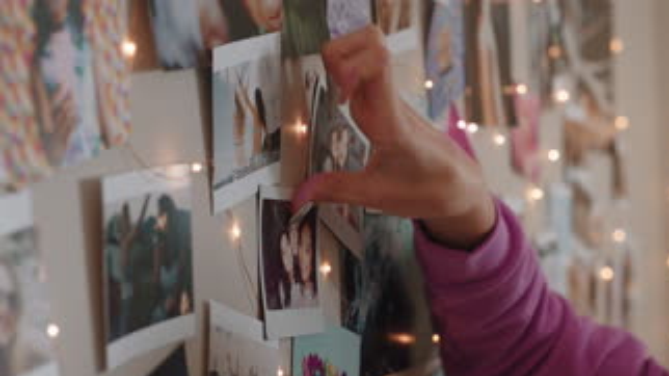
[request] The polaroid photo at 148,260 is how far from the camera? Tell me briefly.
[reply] 95.6 cm from the camera.
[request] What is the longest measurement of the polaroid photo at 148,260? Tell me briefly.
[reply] 10.0 cm, roughly.
